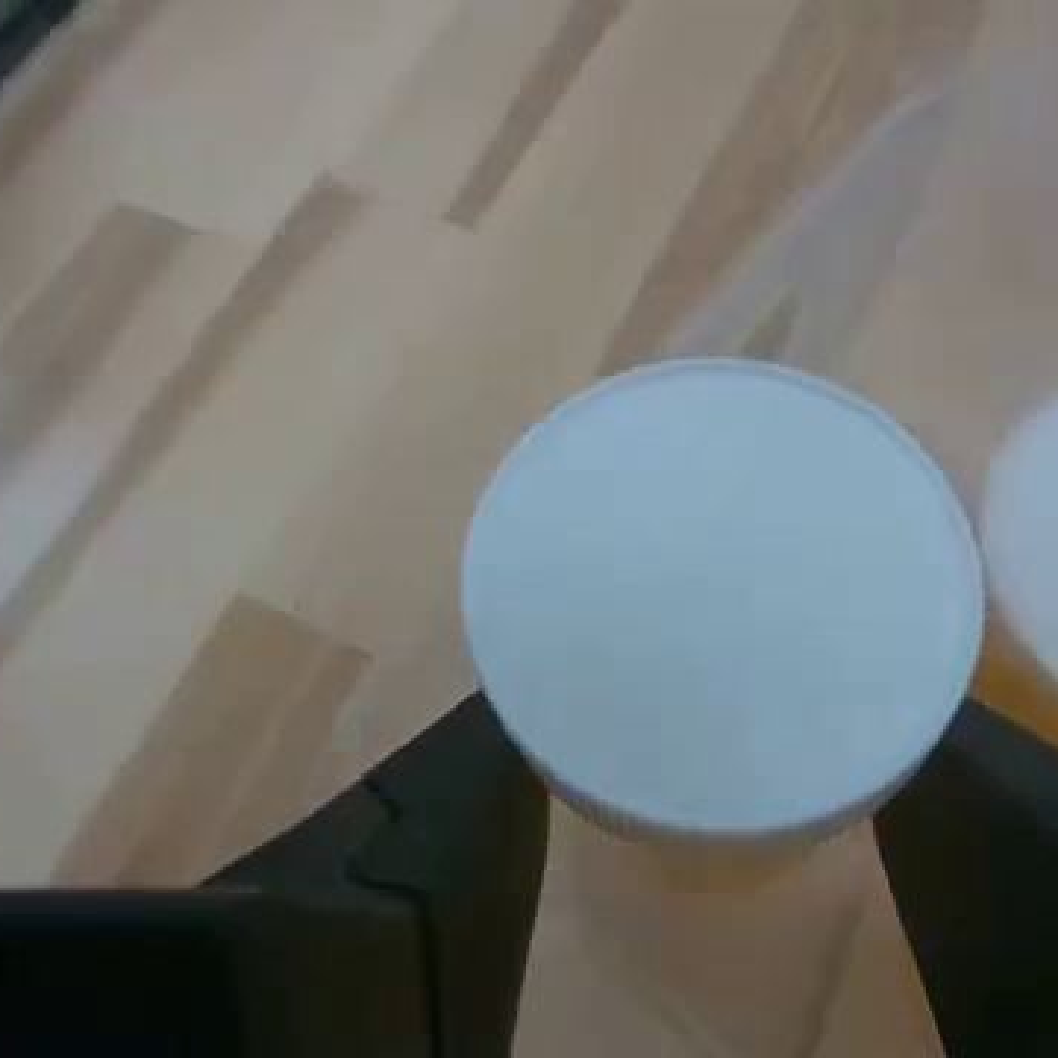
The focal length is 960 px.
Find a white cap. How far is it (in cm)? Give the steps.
Pixel: (721, 562)
Endpoints: (465, 601), (980, 601)
Apparent span = 980 - 465 = 515 px
True span ~ 4.2 cm
Depth = focal length * true span / apparent span = 960 * 4.2 / 515 = 7.8 cm
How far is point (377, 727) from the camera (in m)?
0.18
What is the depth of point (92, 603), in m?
0.19
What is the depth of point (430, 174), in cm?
23.4
